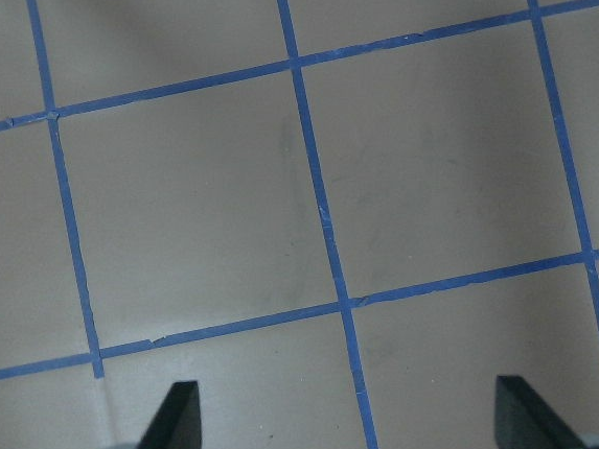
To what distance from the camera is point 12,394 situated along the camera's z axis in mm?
481

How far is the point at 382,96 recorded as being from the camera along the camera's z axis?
466mm

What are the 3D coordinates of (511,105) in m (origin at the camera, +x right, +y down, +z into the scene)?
(0.204, -0.114, 0.461)

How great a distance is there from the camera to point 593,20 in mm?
458

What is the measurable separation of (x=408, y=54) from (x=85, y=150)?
327 mm

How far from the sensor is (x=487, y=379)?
0.464 m

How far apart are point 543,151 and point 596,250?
107mm

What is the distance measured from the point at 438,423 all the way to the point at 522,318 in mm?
128

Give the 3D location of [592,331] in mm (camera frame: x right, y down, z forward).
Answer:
(280, 102, 460)

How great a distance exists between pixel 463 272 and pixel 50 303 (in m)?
0.400

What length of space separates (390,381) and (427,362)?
39mm

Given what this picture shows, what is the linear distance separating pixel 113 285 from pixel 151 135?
15.1 cm

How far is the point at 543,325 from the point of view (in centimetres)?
46.2

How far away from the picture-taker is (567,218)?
460mm

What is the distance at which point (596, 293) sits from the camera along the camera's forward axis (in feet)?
1.508

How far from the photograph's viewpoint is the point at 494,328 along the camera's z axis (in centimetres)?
46.4

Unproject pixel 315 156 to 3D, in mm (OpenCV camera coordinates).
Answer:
(15, -66, 469)

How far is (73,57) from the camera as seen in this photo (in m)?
0.477
